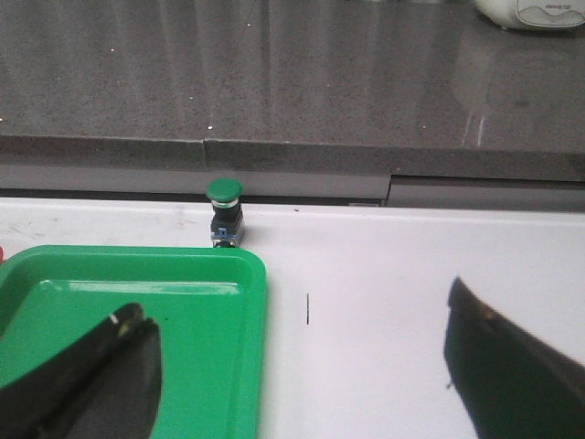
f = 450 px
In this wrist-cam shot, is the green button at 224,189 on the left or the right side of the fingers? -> left
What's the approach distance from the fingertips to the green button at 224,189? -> 35.9 centimeters
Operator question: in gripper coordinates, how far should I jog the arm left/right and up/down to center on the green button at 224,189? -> left 7.5 centimeters, down 7.9 centimeters
